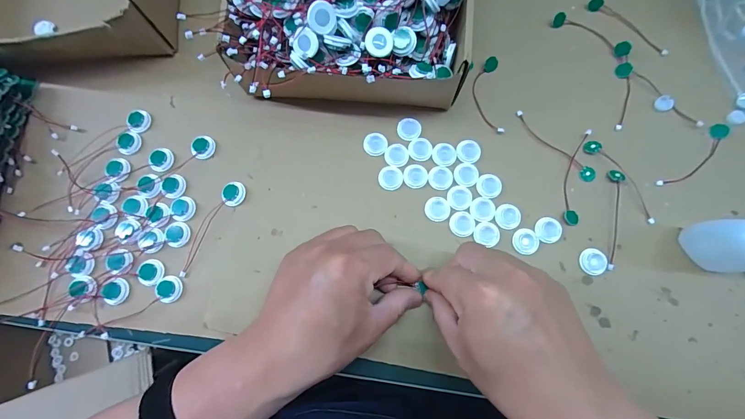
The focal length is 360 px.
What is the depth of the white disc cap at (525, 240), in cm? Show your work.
Opposite edges: (511, 241), (539, 241)
Real size ≈ 2.5 cm
Size in the image = 539 - 511 = 28 px
Depth = focal length × real size / size in the image = 360 × 2.5 / 28 = 32.1 cm
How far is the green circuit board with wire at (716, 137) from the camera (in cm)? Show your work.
Opposite edges: (662, 185), (725, 124)
Real size ≈ 8.2 cm
Size in the image = √((725 - 662)² + (185 - 124)²) = 88 px
Depth = focal length × real size / size in the image = 360 × 8.2 / 88 = 33.5 cm
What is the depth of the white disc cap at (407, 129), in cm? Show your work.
Opposite edges: (396, 129), (421, 129)
Real size ≈ 2.4 cm
Size in the image = 421 - 396 = 25 px
Depth = focal length × real size / size in the image = 360 × 2.4 / 25 = 34.6 cm
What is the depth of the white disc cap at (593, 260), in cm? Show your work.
Opposite edges: (578, 261), (608, 261)
Real size ≈ 2.6 cm
Size in the image = 608 - 578 = 30 px
Depth = focal length × real size / size in the image = 360 × 2.6 / 30 = 31.2 cm
